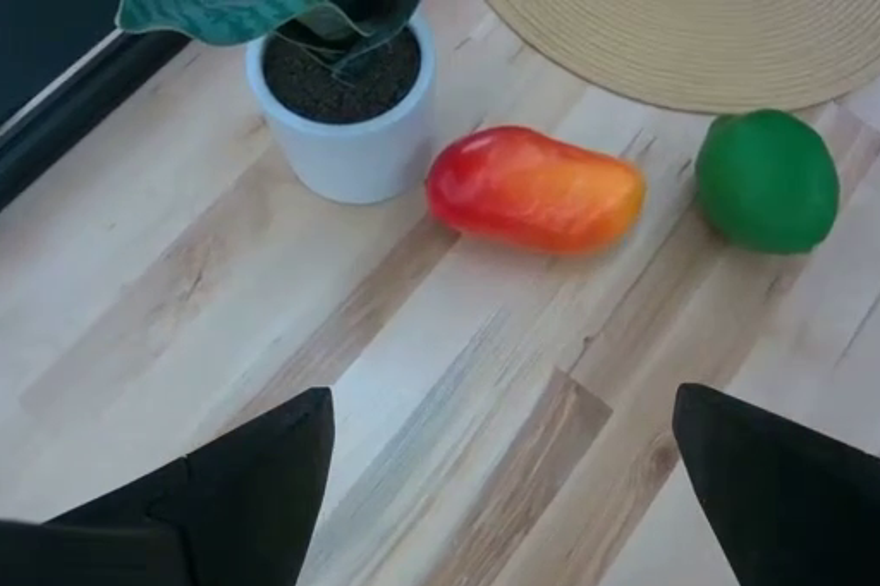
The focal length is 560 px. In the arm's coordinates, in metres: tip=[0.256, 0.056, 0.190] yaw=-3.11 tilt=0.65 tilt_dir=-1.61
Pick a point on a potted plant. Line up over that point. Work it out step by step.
Potted plant: pixel (339, 52)
Where the gripper would land: (453, 462)
Gap right in the picture ≈ -0.056 m
Gap up in the picture ≈ 0.176 m
Picture right, in the arm's axes = (cos(yaw), sin(yaw)) = (cos(-3.11), sin(-3.11)) = (-1.000, -0.032)
Picture up, in the arm's axes = (-sin(yaw), cos(yaw)) = (0.032, -1.000)
Move = gap right × picture right + gap up × picture up = -0.056 × (-1.000, -0.032) + 0.176 × (0.032, -1.000) = (0.062, -0.174) m
Target = tip + move = (0.256, 0.056) + (0.062, -0.174) = (0.318, -0.118) m
Length of the move = √(0.062² + (-0.174)²) = 0.185 m
Lined up to begin with (within 0.02 m)? 0.185 ≥ 0.02, so no
